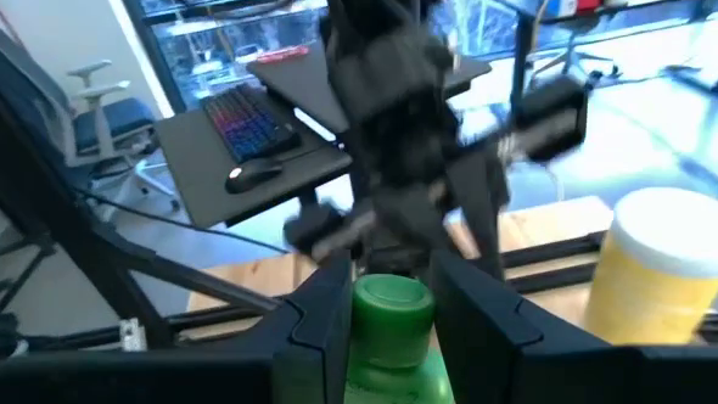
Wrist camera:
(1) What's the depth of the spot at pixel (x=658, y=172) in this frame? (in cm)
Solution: 208.8
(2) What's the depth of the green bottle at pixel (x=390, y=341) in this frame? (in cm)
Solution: 9.3
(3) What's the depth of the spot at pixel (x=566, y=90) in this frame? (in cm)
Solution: 20.1
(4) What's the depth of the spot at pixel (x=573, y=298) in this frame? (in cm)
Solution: 57.6
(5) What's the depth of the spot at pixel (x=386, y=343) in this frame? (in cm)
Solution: 9.4
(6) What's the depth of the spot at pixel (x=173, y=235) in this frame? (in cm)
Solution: 226.2
